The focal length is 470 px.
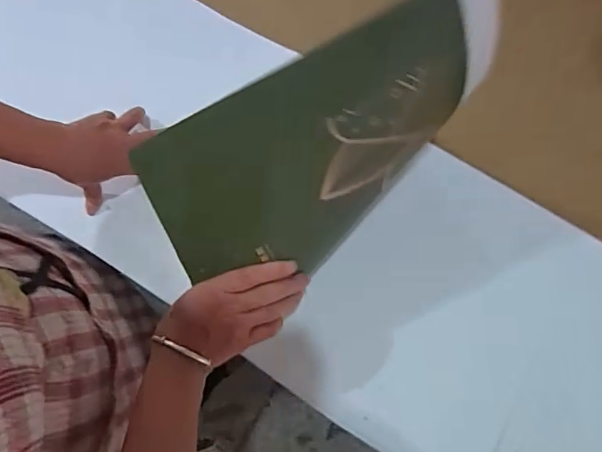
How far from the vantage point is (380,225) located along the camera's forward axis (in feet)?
2.175

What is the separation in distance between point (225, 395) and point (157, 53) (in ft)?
3.007

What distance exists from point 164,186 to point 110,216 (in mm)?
169

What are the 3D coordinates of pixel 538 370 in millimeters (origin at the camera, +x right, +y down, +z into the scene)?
(279, 172, 616)

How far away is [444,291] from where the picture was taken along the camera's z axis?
25.45 inches

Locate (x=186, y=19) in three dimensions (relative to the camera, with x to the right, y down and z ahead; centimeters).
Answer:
(-16.3, -29.3, 64.0)

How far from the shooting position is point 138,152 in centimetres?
42.9

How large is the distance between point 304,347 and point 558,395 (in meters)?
0.297

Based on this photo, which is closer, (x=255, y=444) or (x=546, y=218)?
(x=546, y=218)

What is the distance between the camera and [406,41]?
0.386 meters

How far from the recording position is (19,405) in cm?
19.9

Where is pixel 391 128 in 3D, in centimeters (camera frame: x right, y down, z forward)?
(8.0, -8.9, 43.7)

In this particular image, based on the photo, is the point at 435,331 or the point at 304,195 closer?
the point at 304,195

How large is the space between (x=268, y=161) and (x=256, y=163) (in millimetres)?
12

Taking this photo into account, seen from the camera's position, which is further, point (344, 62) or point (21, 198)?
point (21, 198)

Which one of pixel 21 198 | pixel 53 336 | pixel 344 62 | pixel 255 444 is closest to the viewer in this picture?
pixel 53 336

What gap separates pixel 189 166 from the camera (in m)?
0.451

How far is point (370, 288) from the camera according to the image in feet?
2.154

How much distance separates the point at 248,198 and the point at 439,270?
11.88 inches

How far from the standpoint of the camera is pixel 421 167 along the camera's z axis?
0.647 meters

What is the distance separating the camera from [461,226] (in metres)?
0.650

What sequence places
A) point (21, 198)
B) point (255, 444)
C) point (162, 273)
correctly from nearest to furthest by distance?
point (21, 198) < point (162, 273) < point (255, 444)

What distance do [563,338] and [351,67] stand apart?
0.439 meters
